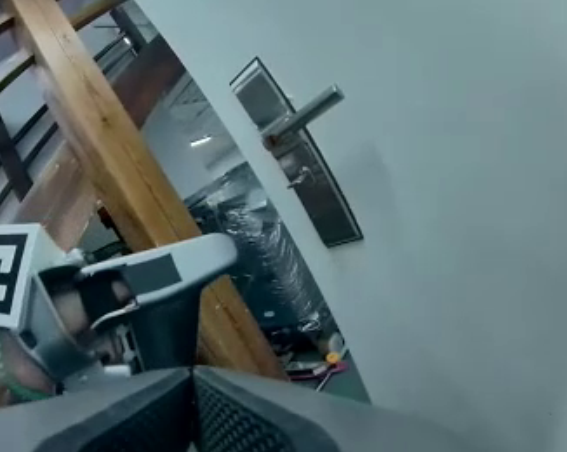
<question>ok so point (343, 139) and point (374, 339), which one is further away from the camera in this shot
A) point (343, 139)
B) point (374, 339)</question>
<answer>B</answer>
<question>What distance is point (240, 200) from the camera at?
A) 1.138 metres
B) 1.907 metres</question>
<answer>A</answer>
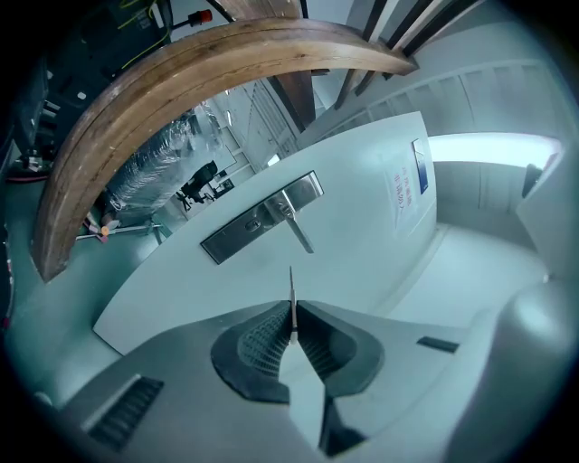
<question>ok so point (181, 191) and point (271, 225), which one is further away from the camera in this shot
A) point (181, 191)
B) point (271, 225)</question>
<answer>A</answer>
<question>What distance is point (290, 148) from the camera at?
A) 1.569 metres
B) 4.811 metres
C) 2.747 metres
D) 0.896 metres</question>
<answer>C</answer>
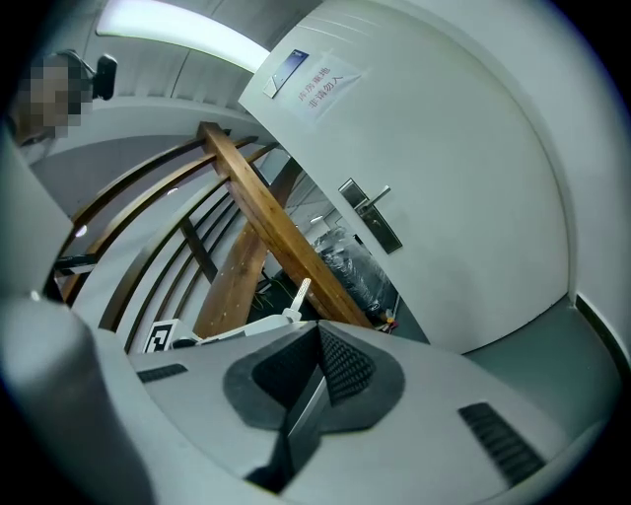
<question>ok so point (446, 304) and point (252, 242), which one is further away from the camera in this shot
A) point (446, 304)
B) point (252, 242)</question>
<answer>B</answer>
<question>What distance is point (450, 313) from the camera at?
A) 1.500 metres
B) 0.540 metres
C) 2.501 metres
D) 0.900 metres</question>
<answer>B</answer>
